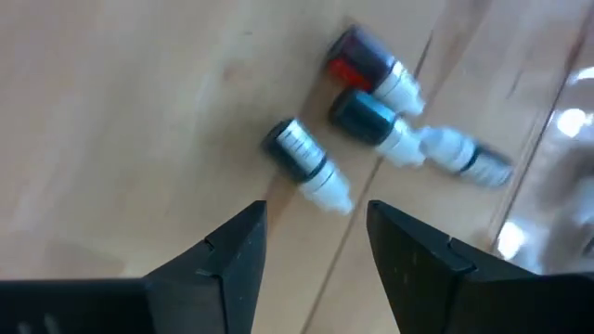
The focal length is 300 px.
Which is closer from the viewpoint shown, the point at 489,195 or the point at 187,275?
the point at 187,275

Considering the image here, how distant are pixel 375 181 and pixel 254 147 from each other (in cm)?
6.1

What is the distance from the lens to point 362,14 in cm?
13.7

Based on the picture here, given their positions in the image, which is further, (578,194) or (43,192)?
(578,194)

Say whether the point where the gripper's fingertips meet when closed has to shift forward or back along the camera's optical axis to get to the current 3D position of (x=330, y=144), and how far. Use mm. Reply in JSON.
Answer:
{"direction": "forward", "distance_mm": 31}

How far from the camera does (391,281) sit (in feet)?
0.287

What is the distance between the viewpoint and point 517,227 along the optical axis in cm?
16.9

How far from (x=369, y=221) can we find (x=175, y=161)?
0.082 meters

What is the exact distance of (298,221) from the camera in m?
0.142

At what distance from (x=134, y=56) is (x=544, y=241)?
234 mm

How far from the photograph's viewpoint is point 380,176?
148 mm

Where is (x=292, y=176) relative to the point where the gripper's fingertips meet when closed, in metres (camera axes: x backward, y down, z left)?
(-0.019, -0.015, 0.012)

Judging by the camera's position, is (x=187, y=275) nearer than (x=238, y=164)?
Yes

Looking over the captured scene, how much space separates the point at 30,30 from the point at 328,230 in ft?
0.471

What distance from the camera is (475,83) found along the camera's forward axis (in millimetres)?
153

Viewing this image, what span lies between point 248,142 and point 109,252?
7.4cm

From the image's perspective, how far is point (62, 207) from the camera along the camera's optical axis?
4.71 inches

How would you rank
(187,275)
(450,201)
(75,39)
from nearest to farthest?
(187,275) < (75,39) < (450,201)

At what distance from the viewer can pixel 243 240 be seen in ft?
0.246

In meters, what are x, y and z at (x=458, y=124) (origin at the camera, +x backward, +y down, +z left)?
(-0.154, -0.022, -0.083)

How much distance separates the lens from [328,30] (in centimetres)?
13.4

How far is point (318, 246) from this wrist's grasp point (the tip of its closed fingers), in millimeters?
41

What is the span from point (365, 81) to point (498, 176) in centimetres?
7.9

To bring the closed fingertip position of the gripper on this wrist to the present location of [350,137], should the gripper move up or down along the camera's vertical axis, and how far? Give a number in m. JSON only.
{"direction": "up", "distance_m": 0.032}

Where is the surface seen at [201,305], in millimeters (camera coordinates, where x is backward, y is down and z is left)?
(-51, 24, 16)

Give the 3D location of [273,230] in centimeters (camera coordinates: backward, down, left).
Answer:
(-14.0, 2.9, 1.0)

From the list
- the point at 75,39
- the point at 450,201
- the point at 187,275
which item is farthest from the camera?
the point at 450,201
